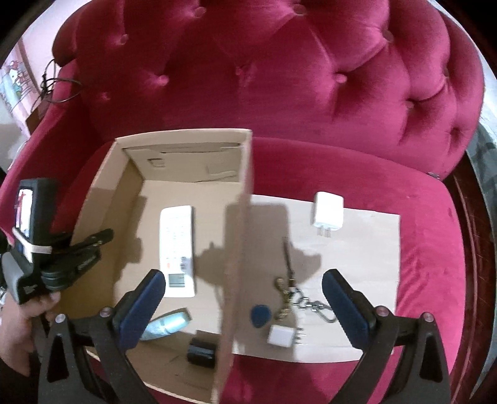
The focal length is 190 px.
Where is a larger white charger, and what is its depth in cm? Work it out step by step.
Pixel: (328, 211)
Edges: (327, 231), (329, 192)
Span in pixels = sqrt((329 - 327)^2 + (231 - 192)^2) = 39 px
Physical span: about 5.8 cm
Distance from the camera = focal length * physical span / span in pixels = 190 * 5.8 / 39 = 28.3 cm
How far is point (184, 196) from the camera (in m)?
0.32
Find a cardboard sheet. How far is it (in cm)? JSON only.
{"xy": [367, 249], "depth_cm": 25.8}
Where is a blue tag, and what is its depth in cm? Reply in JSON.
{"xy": [261, 315], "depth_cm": 23.5}
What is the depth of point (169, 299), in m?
0.25
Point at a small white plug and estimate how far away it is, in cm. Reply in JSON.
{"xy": [281, 337], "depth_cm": 20.1}
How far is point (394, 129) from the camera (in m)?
0.29
